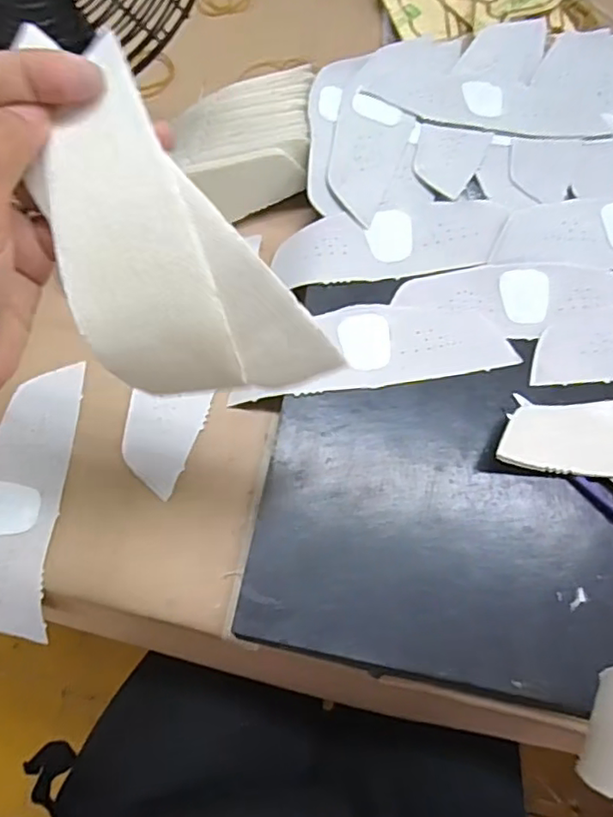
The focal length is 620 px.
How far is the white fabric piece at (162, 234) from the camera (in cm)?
24.5
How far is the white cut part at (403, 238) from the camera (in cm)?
44.1
